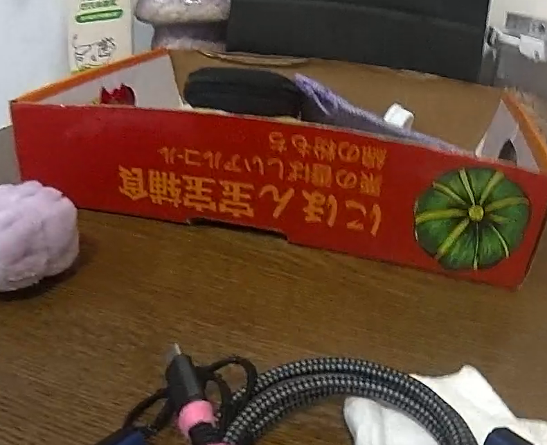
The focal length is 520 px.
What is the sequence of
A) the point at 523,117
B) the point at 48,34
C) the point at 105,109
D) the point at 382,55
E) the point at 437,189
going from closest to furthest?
the point at 437,189
the point at 105,109
the point at 523,117
the point at 382,55
the point at 48,34

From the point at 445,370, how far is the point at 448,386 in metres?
0.02

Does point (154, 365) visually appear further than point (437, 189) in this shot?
No

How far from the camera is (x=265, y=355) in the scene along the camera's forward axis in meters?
0.20

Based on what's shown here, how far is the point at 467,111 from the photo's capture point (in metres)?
0.43

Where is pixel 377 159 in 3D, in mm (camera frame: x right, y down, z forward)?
(50, -31, 246)

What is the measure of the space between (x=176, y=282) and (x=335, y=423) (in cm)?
11.3

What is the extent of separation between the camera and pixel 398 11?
0.44m

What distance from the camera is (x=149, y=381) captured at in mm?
188

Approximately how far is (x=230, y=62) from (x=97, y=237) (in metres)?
0.26

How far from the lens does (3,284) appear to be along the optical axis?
0.22 meters

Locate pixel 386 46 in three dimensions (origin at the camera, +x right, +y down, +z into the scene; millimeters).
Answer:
(102, -169, 459)

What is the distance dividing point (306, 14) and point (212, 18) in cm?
10.1

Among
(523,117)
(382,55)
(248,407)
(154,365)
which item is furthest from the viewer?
(382,55)

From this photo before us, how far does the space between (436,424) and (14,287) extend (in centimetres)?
19.3

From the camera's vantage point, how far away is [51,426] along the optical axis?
16.4 cm

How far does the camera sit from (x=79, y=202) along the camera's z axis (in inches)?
12.42

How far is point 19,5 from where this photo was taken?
2.369 feet

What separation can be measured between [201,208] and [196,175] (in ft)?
0.07

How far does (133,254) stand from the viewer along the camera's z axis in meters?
0.27

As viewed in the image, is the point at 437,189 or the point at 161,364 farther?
the point at 437,189

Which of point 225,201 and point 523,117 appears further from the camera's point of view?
point 523,117

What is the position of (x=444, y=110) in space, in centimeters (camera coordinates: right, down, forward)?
(15.0, -10.4, 43.6)
